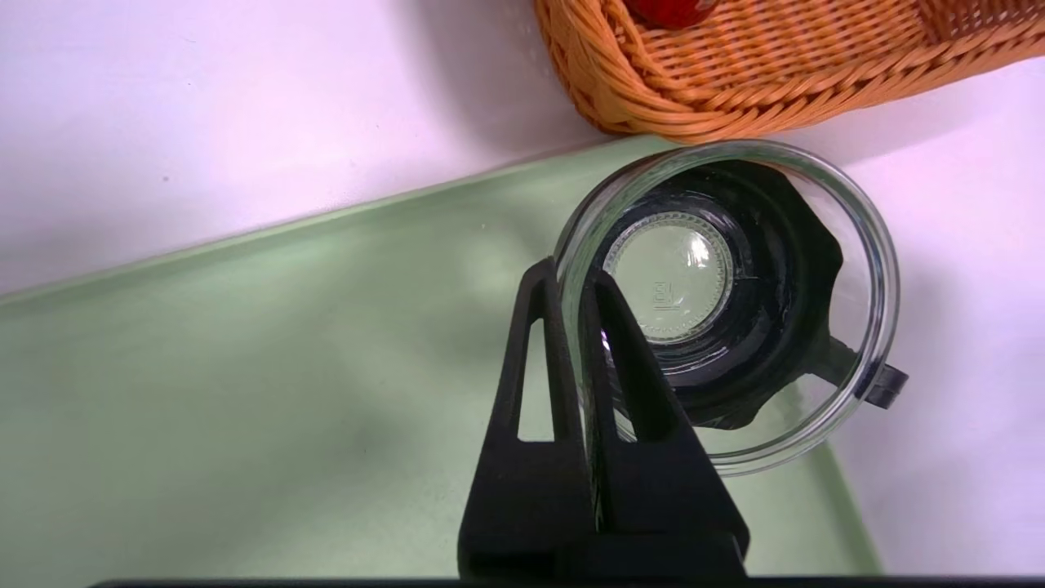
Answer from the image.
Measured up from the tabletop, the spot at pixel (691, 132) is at 0.07m.
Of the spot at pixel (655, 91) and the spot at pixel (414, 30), the spot at pixel (414, 30) is lower.
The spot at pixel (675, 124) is 0.07m above the tabletop.
